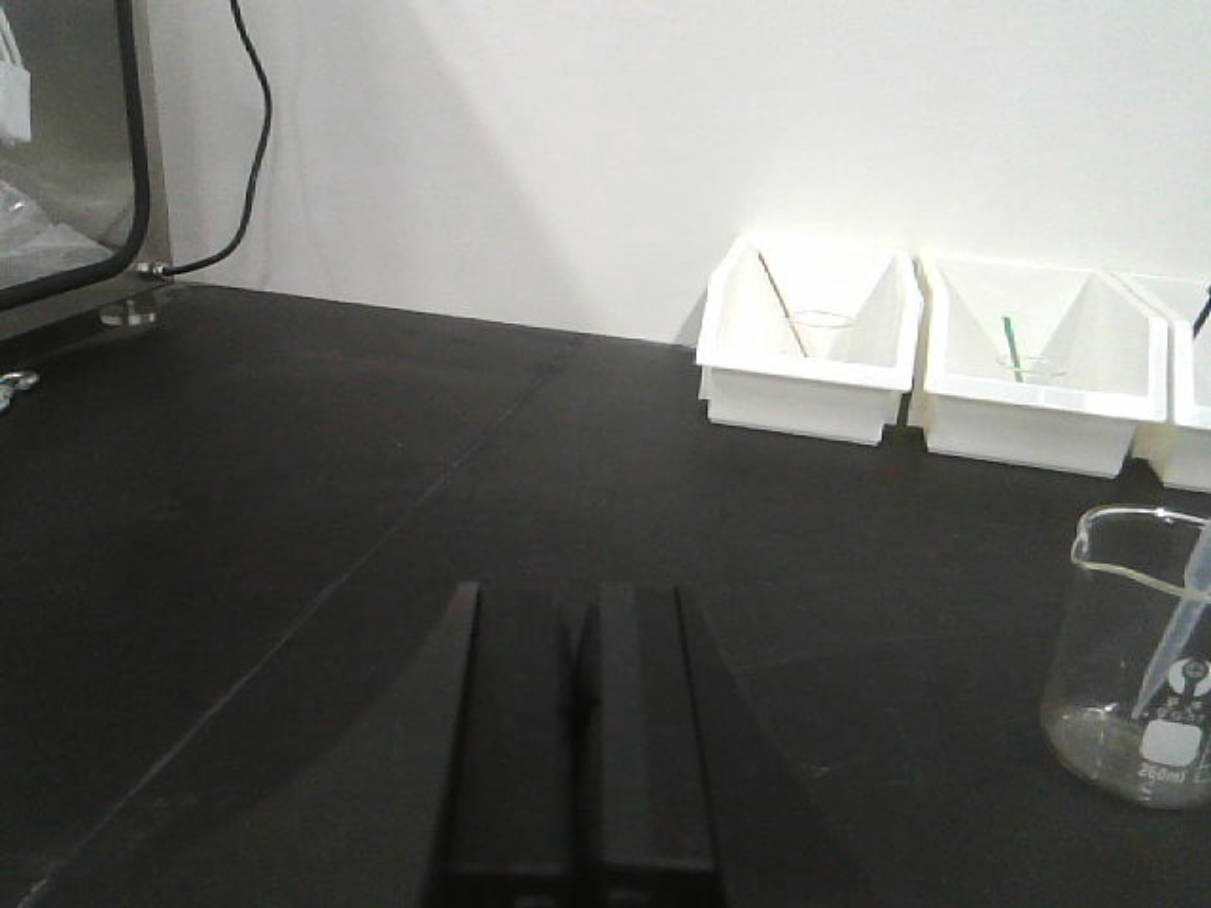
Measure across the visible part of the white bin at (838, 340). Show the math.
Real span ≈ 15.1 cm
Edges: (703, 321), (914, 351)
Span in the image = √((914 − 703)² + (351 − 321)²) = 213 px
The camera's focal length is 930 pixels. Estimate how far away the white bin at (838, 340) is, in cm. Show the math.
Depth = focal length × real span / span in the image = 930 × 15.1 / 213 = 65.9 cm
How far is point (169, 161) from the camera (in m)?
0.987
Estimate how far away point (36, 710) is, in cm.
38.4
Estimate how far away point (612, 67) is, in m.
0.860
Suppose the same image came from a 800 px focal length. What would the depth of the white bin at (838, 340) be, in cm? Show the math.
Depth = focal length × real span / span in the image = 800 × 15.1 / 213 = 56.7 cm
